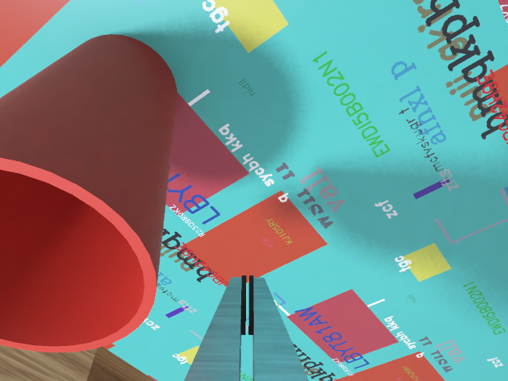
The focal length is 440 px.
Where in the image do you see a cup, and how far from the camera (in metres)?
(35, 232), 0.148 metres

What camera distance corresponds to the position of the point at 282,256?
248 mm

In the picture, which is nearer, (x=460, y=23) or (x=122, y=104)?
(x=122, y=104)

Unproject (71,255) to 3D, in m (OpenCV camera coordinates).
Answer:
(-0.061, 0.022, 0.148)

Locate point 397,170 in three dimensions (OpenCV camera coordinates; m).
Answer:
(0.068, -0.009, 0.213)

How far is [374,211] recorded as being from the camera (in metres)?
0.228

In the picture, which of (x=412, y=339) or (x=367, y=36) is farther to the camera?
(x=412, y=339)

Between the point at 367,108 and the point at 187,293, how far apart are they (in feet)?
0.502

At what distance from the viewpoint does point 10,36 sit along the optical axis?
0.175m

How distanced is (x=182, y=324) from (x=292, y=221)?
0.369ft

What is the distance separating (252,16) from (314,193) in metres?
0.091

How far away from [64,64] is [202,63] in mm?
59

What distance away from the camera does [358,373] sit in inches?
12.58

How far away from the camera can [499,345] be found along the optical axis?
0.975ft

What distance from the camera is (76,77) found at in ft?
0.420

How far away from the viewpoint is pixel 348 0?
0.167 m

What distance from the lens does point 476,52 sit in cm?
17.9

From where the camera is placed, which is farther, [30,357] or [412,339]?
[30,357]
